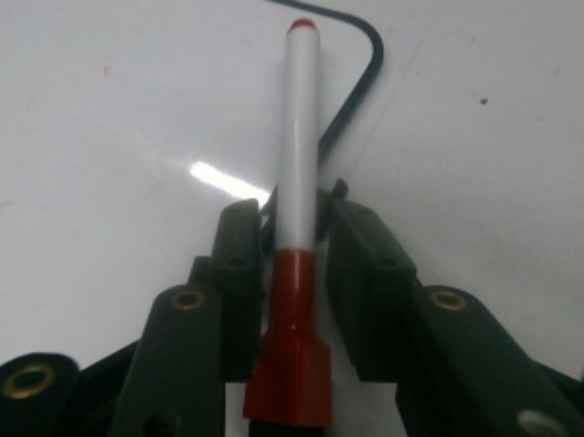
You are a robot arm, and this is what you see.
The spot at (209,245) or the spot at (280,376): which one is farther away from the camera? the spot at (209,245)
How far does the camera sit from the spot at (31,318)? 109 mm
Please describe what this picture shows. A red and white marker lies between the dark jaws of a gripper above a whitish surface, with a dark, curved, cable-like object behind it.
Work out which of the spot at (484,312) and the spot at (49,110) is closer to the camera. the spot at (484,312)
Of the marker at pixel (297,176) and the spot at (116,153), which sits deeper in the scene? the spot at (116,153)
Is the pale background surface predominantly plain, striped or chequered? Plain
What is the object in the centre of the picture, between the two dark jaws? It is a marker.
